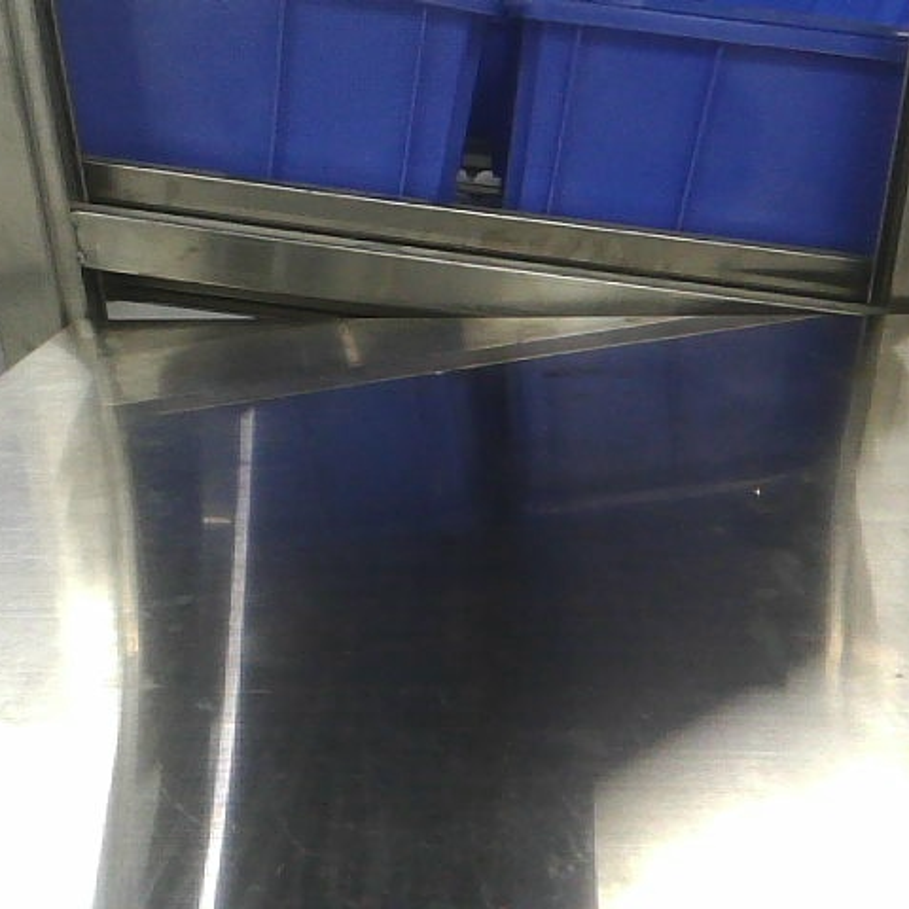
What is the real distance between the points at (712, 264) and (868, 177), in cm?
13.4
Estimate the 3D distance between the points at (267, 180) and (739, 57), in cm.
35.5
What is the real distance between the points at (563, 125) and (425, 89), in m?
0.105
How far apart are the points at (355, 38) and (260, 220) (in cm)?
14.7
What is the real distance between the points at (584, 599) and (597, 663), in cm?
3.8
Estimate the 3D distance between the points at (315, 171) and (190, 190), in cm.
9.5
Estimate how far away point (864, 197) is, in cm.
70.1
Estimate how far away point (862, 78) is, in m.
0.672
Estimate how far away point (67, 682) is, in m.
0.296
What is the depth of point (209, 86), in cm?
68.9
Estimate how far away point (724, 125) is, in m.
0.687
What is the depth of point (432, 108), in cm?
68.5
